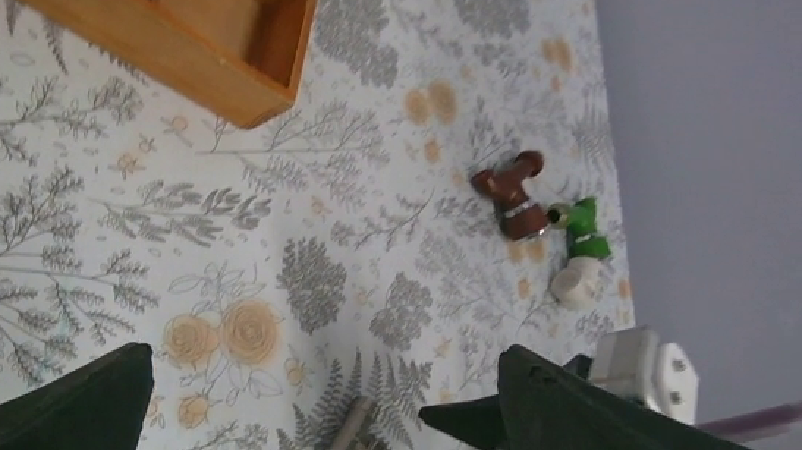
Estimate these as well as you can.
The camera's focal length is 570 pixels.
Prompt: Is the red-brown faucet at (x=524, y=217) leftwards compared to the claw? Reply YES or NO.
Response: NO

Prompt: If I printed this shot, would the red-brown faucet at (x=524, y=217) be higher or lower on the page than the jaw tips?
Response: In the shot, the red-brown faucet at (x=524, y=217) appears higher than the jaw tips.

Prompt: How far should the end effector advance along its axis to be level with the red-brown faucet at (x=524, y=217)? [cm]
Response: Something like 29.7 centimeters.

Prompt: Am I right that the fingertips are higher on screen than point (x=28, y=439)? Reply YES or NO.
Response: YES.

